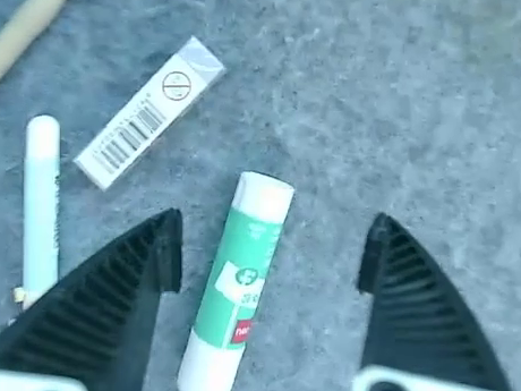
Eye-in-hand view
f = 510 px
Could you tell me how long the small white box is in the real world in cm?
It comes to about 6.0 cm.
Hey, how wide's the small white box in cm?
Somewhere near 1.6 cm.
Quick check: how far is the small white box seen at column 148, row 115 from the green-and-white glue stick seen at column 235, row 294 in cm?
Close to 6.8 cm.
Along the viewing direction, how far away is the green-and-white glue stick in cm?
17.5 cm.
